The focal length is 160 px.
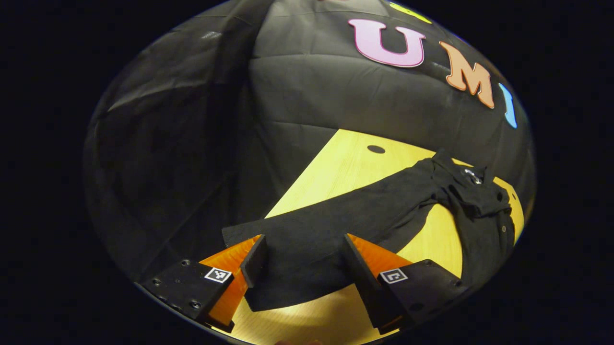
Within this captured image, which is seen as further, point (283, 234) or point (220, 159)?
point (220, 159)

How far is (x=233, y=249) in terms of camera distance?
9.8cm

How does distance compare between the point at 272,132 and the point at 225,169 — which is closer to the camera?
the point at 225,169

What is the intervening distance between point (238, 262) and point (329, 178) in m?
0.216

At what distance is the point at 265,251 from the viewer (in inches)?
4.97

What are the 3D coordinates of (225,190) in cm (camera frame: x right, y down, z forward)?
(-30.3, 6.9, 50.6)

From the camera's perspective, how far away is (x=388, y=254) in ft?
0.286

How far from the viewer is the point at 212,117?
1.291ft

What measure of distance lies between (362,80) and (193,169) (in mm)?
657

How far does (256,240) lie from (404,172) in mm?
300

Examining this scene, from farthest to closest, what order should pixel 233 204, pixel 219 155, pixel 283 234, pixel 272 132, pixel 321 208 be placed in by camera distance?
1. pixel 272 132
2. pixel 233 204
3. pixel 219 155
4. pixel 321 208
5. pixel 283 234

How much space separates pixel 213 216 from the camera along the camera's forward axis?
1.434 feet

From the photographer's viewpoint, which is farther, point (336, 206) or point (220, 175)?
point (220, 175)

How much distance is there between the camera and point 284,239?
0.146 metres

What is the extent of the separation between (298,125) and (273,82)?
0.245 meters

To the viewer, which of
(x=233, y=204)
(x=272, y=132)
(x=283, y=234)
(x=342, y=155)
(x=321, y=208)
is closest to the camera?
(x=283, y=234)

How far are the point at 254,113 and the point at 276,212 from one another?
591 millimetres

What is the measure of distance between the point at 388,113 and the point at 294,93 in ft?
1.224

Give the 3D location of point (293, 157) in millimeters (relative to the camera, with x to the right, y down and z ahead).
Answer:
(-62, -85, 688)

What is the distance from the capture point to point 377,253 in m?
0.093

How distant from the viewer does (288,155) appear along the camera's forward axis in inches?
26.97

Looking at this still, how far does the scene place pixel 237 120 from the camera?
524 mm

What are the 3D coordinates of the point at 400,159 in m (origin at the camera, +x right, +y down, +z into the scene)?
(0.248, -0.045, 0.348)
